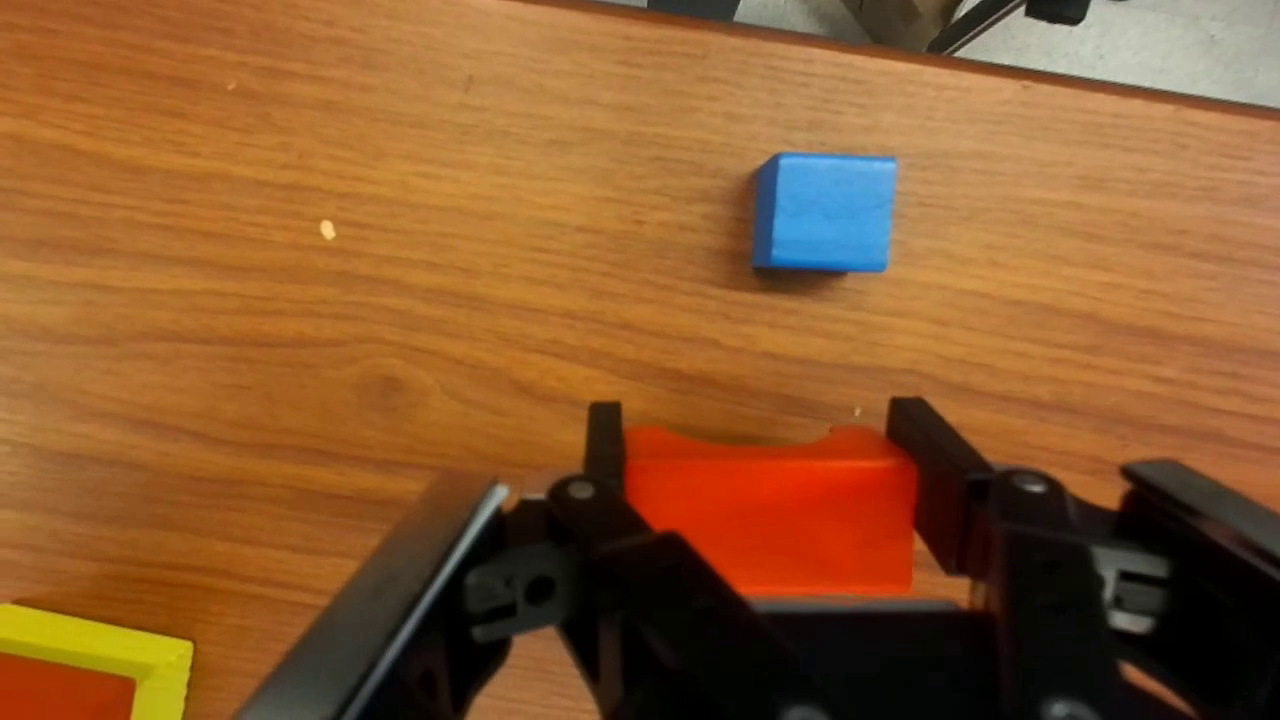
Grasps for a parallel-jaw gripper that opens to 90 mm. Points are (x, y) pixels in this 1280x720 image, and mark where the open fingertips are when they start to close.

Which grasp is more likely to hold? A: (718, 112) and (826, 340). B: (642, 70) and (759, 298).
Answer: A

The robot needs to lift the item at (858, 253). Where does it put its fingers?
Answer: [[719, 215], [900, 222]]

